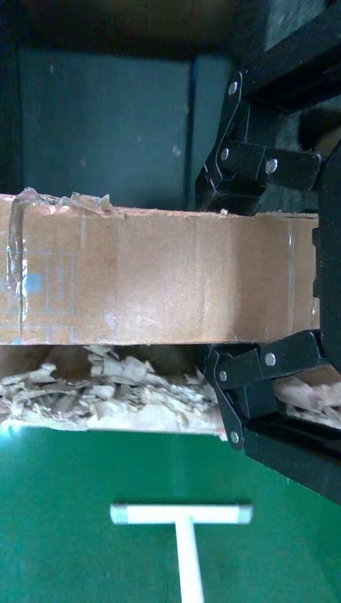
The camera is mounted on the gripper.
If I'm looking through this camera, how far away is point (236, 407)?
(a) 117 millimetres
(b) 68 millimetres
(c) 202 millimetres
(a) 117 millimetres
